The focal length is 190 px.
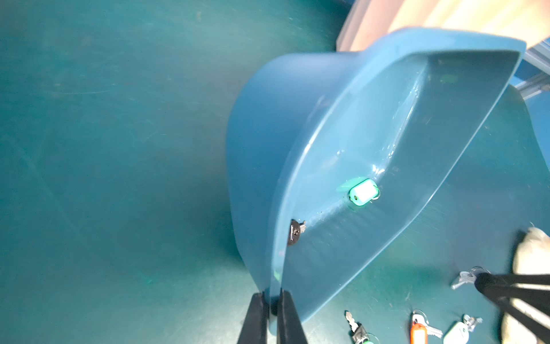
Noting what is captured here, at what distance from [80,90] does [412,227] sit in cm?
38.2

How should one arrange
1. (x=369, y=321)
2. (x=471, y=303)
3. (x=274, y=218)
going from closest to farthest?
(x=274, y=218)
(x=369, y=321)
(x=471, y=303)

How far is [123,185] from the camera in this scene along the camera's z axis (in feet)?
0.507

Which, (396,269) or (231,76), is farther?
(396,269)

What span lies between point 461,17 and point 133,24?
0.295 metres

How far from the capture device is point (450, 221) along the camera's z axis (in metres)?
0.285

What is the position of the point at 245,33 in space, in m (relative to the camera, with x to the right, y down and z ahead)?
(-0.032, -0.167, 0.233)

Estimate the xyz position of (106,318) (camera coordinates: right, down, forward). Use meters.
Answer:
(-0.116, 0.090, 0.134)

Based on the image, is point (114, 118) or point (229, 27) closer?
point (114, 118)

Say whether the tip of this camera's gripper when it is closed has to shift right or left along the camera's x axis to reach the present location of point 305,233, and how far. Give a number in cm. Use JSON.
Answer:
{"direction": "right", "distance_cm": 3.2}

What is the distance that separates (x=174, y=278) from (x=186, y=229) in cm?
3.5

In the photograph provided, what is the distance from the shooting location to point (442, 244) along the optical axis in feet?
0.885

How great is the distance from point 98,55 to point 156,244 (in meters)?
0.164

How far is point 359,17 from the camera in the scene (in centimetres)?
22.6

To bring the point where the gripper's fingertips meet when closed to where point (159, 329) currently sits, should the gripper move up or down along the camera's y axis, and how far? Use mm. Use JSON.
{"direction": "down", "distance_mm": 53}

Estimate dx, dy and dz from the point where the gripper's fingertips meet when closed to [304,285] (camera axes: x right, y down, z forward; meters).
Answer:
(0.026, 0.028, 0.058)

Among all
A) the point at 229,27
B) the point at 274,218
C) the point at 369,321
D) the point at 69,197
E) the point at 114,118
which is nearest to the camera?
the point at 274,218

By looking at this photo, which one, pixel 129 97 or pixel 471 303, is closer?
pixel 129 97

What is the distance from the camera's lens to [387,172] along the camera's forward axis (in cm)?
22.9

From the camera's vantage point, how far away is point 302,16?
274 mm

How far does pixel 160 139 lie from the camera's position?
0.172 m

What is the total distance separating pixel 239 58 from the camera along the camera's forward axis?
0.727 ft

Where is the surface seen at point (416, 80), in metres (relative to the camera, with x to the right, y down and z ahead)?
(0.135, -0.089, 0.181)

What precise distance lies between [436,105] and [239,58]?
0.208 m

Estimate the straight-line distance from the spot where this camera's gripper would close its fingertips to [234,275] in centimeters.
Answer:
8.5

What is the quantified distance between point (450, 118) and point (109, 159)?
0.982 feet

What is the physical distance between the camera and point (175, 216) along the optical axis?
0.533ft
